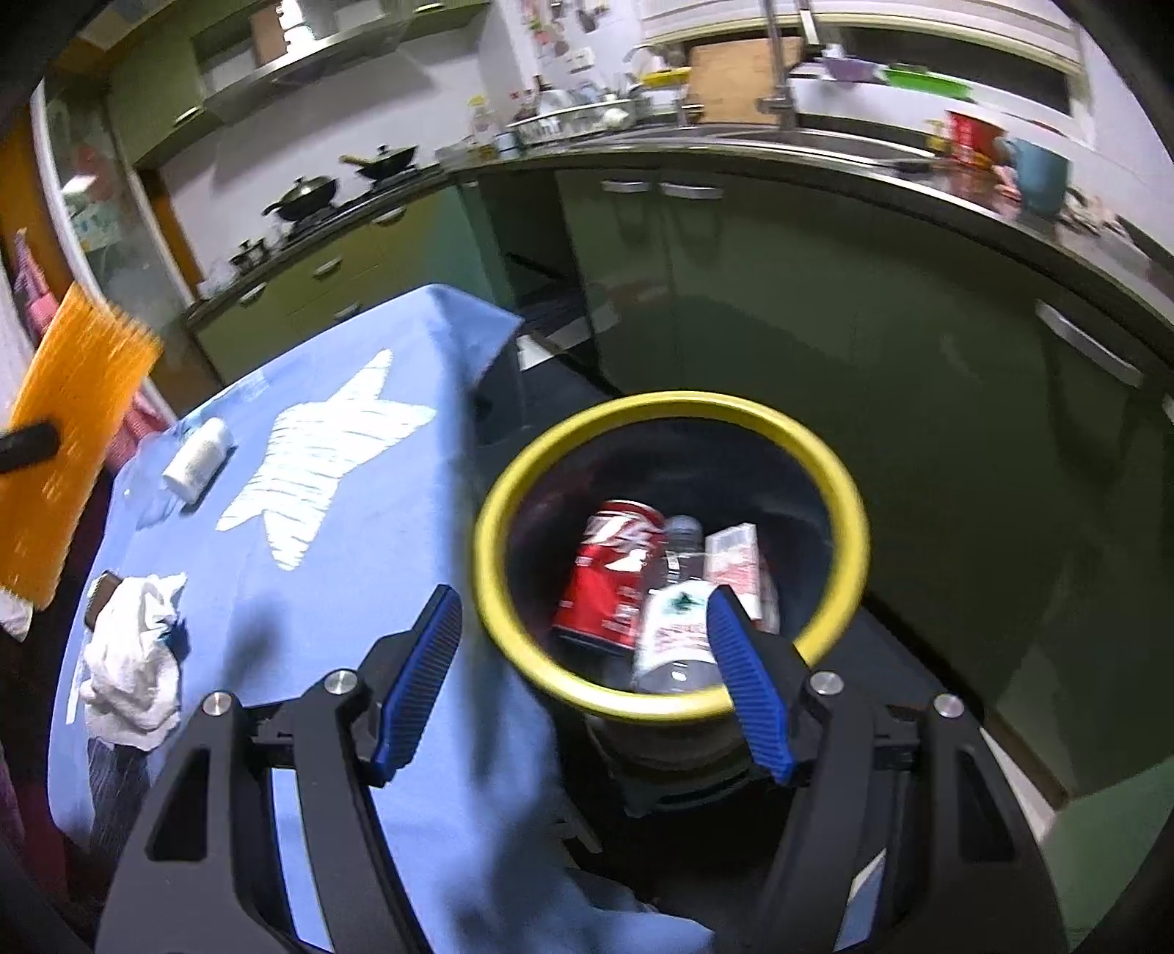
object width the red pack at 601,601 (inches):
2.0
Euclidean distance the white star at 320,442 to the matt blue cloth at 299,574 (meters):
0.137
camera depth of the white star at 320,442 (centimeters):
32.5
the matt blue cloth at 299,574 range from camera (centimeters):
23.1
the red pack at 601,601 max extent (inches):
4.5
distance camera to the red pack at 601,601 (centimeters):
31.4
